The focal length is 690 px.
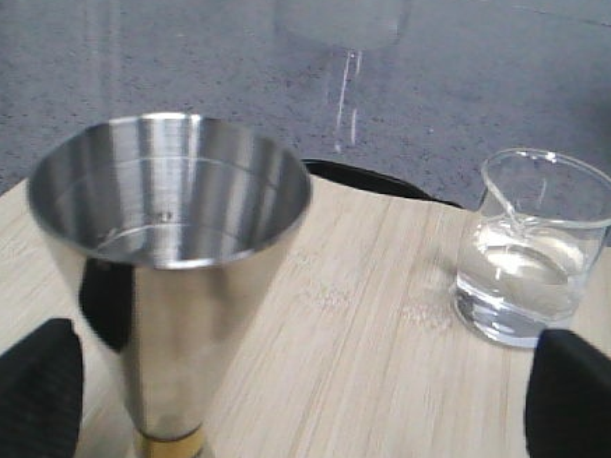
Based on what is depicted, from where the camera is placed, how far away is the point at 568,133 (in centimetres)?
46.8

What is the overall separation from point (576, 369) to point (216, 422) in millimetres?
140

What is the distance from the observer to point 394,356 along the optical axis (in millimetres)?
250

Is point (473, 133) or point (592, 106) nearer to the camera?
point (473, 133)

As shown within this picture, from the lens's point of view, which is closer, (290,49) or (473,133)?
(473,133)

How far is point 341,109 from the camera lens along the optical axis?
1.499ft

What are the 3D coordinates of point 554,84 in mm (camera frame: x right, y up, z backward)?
(198, 115, -541)

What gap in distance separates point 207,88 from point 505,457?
0.315 metres

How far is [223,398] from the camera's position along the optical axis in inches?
8.90

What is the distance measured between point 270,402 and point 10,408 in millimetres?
142

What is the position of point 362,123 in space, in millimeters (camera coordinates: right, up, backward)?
(37, 69, -443)

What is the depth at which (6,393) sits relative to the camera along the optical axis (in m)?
0.089

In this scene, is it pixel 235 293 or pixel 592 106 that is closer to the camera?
pixel 235 293

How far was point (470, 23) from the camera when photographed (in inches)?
25.48

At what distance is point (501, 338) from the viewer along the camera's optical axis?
26.3cm

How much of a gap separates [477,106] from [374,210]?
0.198m

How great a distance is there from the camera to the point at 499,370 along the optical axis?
25.2cm

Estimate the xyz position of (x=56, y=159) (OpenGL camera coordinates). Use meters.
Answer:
(-0.045, 0.013, -0.125)

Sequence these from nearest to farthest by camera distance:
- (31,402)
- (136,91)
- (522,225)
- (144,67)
(31,402), (522,225), (136,91), (144,67)

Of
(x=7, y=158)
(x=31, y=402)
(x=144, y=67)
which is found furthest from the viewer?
(x=144, y=67)

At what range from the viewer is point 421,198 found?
359 millimetres

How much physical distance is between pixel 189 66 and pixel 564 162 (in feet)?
0.990
